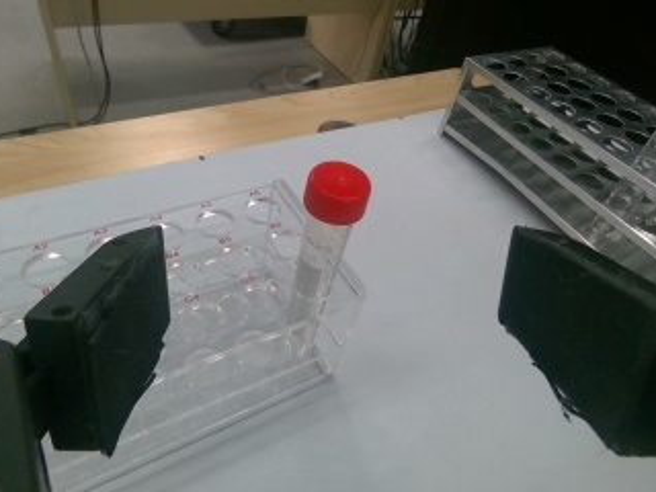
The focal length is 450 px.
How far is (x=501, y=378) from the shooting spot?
0.26 m

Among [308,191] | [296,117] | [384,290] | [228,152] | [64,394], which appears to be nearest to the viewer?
[64,394]

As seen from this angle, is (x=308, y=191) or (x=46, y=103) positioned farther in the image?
(x=46, y=103)

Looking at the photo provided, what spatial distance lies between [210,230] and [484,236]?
219mm

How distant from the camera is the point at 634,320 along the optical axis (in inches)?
2.80

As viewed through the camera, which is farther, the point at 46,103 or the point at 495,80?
the point at 46,103

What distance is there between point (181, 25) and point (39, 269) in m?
2.34

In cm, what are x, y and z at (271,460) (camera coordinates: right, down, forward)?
(-2.6, 9.9, 20.3)

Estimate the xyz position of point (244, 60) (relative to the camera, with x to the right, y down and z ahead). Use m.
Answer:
(-0.377, -0.838, 1.979)

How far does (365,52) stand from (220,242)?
6.016 ft

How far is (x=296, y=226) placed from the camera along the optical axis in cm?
20.8

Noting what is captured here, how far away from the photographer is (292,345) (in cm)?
19.5

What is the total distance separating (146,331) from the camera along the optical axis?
0.266 feet

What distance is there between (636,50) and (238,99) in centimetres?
126.9

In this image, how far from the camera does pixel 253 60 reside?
1.99m

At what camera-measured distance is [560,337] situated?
0.09m

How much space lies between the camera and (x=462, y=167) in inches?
15.54
